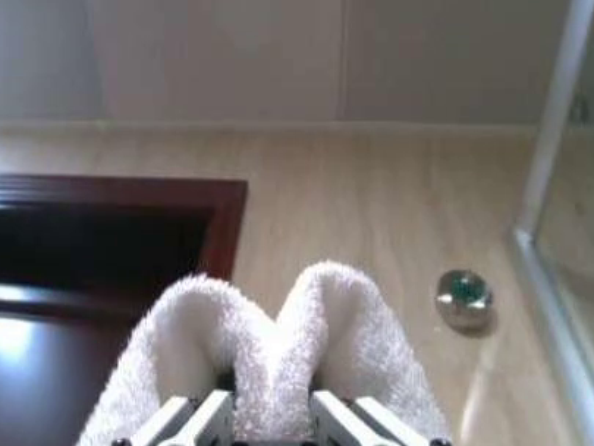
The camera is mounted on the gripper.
does point (x=401, y=250) sit closer to the lens than point (x=189, y=106) does
Answer:
Yes.
does point (x=407, y=250) sit closer to the lens than point (x=320, y=147) does
Answer:
Yes.
does point (x=342, y=159) sit closer to the lens than point (x=9, y=368) does
Answer:
No.
So how far is point (x=342, y=159) from point (x=407, y=250)? Tell me briefly.
Answer:
Close to 273 millimetres.
Find the real distance, not the image one, between point (x=320, y=147) and point (x=449, y=307). Tell me briefly.
Answer:
About 473 millimetres, straight-line.
What's the spatial distance between point (x=9, y=368) and point (x=189, y=106)? Tell me briefly.
Answer:
My estimate is 627 millimetres.
